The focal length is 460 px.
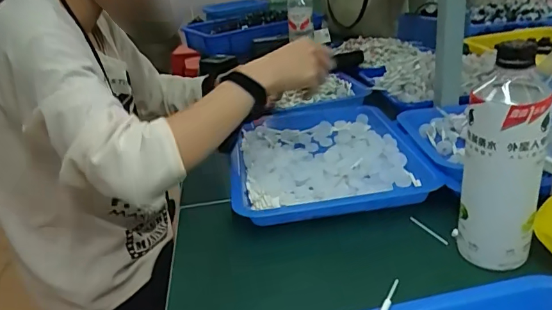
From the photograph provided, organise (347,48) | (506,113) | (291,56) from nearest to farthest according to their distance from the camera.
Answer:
(506,113) < (291,56) < (347,48)

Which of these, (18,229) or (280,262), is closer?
(280,262)

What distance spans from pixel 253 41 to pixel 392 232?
985 millimetres

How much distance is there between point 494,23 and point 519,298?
48.87 inches

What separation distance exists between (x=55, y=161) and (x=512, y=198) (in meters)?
0.563

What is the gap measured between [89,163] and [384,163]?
15.64 inches

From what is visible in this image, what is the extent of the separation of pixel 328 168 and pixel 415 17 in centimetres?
89.9

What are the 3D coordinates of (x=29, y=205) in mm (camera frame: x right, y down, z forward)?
(-374, 76, 699)

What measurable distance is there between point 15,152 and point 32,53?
177 millimetres

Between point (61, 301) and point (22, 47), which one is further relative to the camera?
point (61, 301)

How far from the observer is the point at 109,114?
52.7 centimetres

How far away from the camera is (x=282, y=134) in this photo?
0.811 m

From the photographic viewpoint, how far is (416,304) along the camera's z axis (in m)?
0.385

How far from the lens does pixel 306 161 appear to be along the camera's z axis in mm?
685

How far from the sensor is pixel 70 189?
28.86 inches

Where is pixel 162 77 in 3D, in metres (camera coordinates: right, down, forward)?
(-0.253, -0.173, 1.030)

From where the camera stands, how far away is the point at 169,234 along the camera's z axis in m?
0.955

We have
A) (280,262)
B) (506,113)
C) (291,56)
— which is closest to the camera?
(506,113)

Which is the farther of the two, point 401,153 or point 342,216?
point 401,153

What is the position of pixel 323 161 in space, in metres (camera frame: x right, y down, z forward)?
(0.069, 0.009, 0.671)

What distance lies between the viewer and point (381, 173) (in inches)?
25.51

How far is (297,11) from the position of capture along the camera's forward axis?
46.50 inches

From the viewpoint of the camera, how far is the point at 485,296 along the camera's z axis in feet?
1.267
